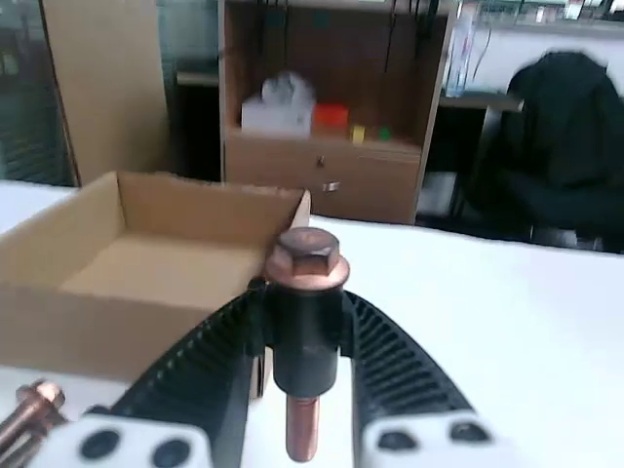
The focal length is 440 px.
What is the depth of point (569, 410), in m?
0.23
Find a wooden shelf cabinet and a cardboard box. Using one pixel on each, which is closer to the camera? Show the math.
Wooden shelf cabinet: at (332, 166), depth: about 113.5 cm
Cardboard box: at (59, 293), depth: about 19.6 cm
Depths: 19.6 < 113.5
Closer to the camera: cardboard box
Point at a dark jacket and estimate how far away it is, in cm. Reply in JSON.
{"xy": [570, 118], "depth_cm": 160.2}
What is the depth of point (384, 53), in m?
1.27
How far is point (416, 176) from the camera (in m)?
1.12
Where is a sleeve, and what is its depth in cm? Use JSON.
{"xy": [303, 337], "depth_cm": 11.6}
